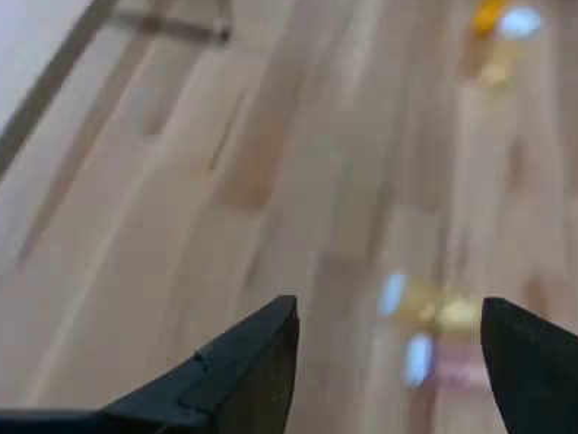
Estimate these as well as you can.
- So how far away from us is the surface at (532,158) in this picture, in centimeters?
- about 36.5cm
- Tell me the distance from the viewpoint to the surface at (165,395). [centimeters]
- about 6.3cm
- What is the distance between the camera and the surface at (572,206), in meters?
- about 0.342m
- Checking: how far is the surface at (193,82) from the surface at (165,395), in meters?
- about 0.368m
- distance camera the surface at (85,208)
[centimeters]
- about 34.2cm
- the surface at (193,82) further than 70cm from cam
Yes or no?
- no
